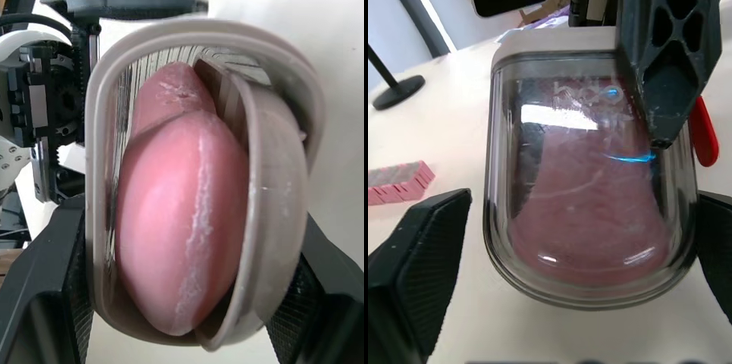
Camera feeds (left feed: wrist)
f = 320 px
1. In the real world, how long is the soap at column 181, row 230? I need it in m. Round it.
0.06
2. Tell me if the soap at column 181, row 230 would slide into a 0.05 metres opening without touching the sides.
yes
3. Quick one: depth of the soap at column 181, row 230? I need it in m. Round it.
0.05
